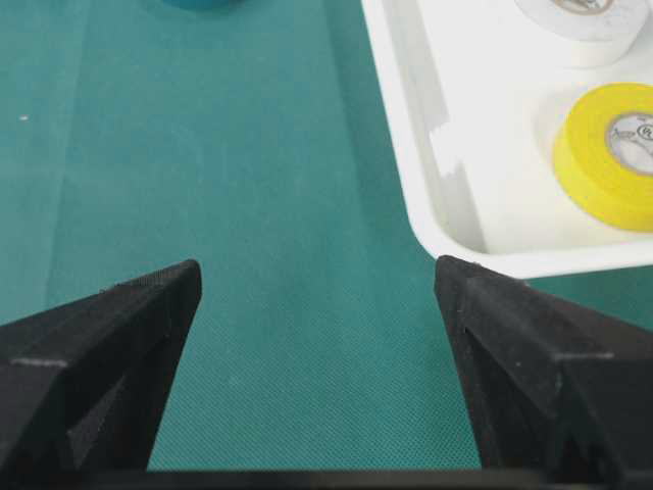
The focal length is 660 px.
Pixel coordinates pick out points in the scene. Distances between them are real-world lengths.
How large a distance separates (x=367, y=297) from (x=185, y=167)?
11.0 centimetres

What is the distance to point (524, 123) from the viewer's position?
0.336 meters

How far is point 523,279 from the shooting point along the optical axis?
294mm

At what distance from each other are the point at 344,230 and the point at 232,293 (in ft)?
0.195

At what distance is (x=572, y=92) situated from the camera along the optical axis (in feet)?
1.134

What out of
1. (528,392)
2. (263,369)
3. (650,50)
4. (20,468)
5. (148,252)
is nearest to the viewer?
(20,468)

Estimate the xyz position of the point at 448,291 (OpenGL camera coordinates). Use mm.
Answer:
(27, -8, -144)

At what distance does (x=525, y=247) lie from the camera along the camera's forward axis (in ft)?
0.989

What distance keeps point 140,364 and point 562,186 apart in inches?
9.59

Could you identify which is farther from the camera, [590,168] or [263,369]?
[590,168]

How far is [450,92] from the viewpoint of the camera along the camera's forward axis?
34.4cm

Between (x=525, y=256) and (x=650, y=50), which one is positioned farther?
(x=650, y=50)

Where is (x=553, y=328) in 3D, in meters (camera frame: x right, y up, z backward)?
(0.036, -0.011, -0.102)

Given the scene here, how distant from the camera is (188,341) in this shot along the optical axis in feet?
0.917

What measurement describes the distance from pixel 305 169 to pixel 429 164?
0.059 metres

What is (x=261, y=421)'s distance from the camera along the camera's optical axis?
0.264 meters

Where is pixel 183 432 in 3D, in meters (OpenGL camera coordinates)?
(-0.055, -0.070, -0.262)

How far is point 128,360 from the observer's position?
11.4 cm

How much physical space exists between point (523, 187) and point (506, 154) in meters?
0.020

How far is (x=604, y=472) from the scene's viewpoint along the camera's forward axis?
0.079m

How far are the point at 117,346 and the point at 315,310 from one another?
0.181 m

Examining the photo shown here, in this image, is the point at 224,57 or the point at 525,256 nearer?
the point at 525,256

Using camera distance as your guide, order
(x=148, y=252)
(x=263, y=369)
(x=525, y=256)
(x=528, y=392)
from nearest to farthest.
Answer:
(x=528, y=392) < (x=525, y=256) < (x=263, y=369) < (x=148, y=252)
